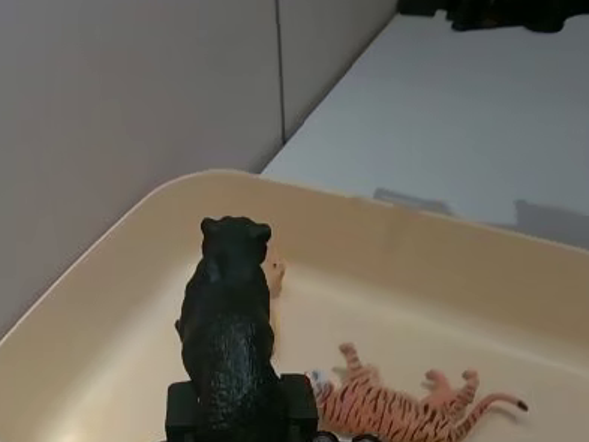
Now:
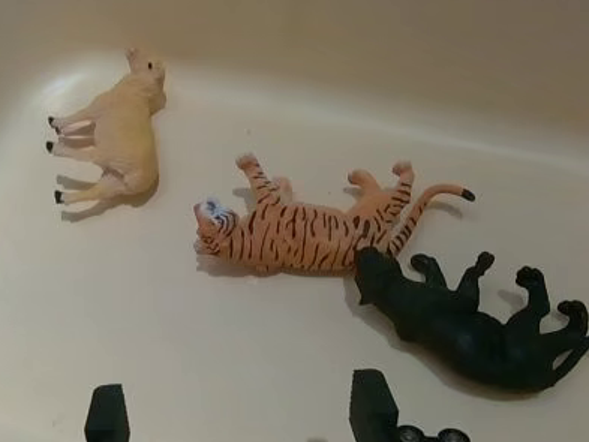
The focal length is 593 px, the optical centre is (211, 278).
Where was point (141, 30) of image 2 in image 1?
[277, 239]
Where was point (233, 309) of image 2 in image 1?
out of view
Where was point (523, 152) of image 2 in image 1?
[573, 375]
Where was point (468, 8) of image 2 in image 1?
[526, 262]
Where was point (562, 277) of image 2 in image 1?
out of view
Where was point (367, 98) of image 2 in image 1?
[446, 313]
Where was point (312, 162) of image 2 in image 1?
[396, 356]
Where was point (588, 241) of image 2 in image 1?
out of view
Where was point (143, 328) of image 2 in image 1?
out of view
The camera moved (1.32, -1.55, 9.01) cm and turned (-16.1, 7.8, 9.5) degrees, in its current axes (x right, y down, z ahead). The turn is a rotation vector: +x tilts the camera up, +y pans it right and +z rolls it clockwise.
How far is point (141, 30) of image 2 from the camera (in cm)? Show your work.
Match in image 1: (277, 239)
Lens distortion: small
Corrected for the turn = (277, 239) rotated by (16.1, -7.8, -9.5) degrees = (175, 61)
Disparity in x = 175 - 141 = 34 px
Pixels from centre = 175 - 211 = -36 px
Depth = (focal length * move right - pixels from centre * move ahead) / disparity = (593 * 1.32 - (-36) * 9.01) / 34 = (782.76 - (-324.36)) / 34 = 1107.12 / 34 = 32.6 cm
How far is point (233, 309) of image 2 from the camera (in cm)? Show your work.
Match in image 1: out of view, so can't triangulate
Depth: about 27.2 cm
